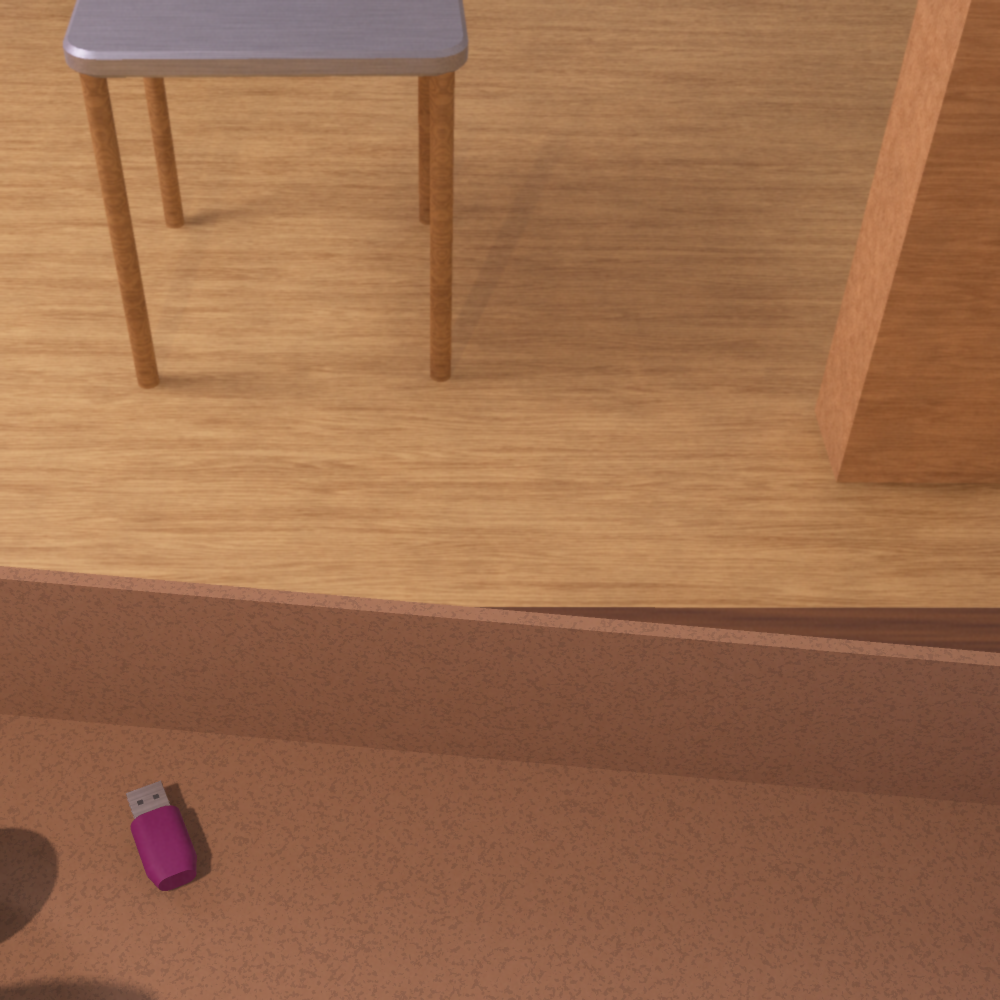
> Along the viewing direction, how far away is the USB stick near (x=161, y=838), in centimetres? Format: JSON
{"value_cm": 43.6}
> Along the viewing direction, how far away is the surface at (x=75, y=74), in centimetres? Format: JSON
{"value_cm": 238.0}
> Along the viewing direction, how far away is the surface at (x=119, y=837), in centimetres? Format: JSON
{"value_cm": 44.8}
